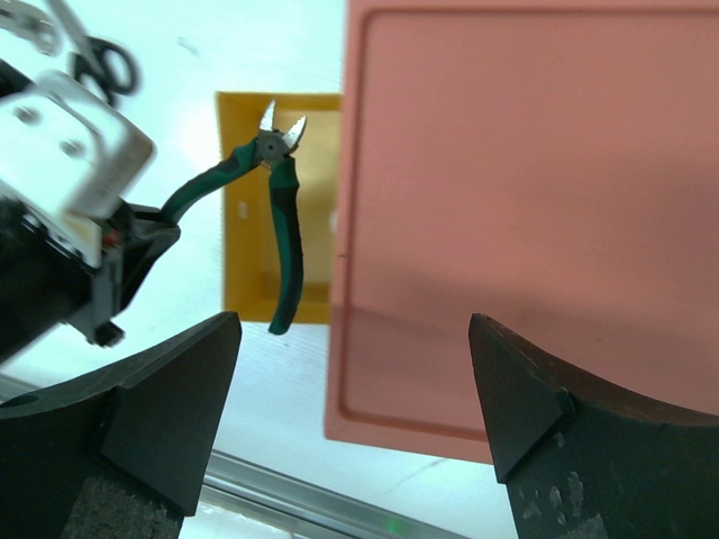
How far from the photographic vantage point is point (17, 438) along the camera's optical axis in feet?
0.190

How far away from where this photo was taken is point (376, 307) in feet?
0.597

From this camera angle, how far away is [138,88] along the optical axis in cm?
41.1

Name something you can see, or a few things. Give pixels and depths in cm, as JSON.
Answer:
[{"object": "red-orange box", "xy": [528, 202], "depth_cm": 16.6}, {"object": "pliers", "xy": [282, 215], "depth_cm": 27.9}]

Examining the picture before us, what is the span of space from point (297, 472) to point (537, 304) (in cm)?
36.8

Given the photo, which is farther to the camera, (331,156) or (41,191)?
(331,156)

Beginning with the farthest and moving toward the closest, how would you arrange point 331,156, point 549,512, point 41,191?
point 331,156
point 41,191
point 549,512

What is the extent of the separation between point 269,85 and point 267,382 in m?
0.280

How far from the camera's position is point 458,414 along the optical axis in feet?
0.598

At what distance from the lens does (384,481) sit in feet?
1.418

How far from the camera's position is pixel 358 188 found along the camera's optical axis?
0.176 meters

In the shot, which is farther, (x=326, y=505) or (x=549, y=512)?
(x=326, y=505)

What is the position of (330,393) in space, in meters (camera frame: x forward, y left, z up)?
(0.190, 0.017, -0.055)

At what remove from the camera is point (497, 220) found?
0.554ft

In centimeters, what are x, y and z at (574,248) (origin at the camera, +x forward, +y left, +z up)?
(16.5, -7.7, 0.7)

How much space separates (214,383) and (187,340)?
0.070 feet

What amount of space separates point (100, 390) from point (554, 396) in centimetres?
8.5

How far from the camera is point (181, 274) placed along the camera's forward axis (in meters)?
0.434
